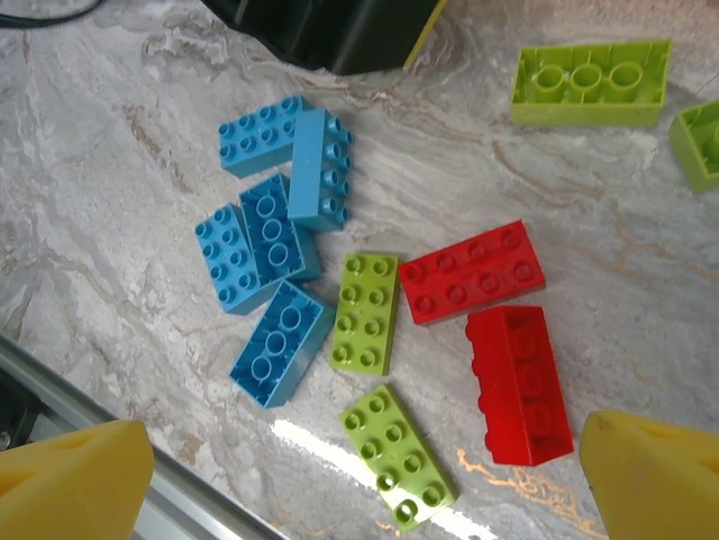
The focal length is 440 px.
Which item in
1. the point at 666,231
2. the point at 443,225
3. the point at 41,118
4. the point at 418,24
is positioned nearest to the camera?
the point at 418,24

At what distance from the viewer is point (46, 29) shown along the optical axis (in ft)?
1.453

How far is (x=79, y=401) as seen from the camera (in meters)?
0.325

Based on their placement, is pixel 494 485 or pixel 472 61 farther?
pixel 472 61

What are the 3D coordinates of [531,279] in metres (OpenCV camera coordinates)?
(0.077, 0.004, 0.197)

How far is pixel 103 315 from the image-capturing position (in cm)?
33.0

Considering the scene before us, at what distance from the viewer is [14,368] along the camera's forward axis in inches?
14.02

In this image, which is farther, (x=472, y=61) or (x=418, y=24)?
(x=472, y=61)

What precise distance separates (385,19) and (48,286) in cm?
35.2

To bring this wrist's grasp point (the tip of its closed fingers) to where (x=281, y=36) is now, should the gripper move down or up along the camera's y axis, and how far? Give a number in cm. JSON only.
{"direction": "up", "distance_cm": 12.1}

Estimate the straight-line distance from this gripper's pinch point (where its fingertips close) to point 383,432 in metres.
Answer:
0.130

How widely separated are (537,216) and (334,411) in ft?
0.487

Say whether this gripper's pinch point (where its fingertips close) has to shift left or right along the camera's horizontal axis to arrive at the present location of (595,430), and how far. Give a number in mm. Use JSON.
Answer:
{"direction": "right", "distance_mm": 47}

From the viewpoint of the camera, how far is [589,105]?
0.197 meters

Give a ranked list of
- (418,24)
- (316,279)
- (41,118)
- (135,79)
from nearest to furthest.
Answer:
(418,24) < (316,279) < (135,79) < (41,118)

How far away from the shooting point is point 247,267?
0.859 feet

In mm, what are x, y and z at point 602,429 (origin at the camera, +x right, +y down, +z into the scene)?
(48, 31, 86)

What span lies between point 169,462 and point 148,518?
0.036 m

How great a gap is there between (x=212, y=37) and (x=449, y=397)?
0.318m

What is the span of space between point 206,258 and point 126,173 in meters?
0.137

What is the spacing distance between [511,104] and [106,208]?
31.4cm

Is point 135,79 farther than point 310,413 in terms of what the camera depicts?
Yes

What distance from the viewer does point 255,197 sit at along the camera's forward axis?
0.269 m

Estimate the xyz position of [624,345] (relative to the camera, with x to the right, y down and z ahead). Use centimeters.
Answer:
(11.7, 3.3, 19.3)

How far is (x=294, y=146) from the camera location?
248mm

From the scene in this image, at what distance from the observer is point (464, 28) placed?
0.837 ft

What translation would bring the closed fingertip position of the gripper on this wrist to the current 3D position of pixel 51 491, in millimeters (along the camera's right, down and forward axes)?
(-48, -2, -28)
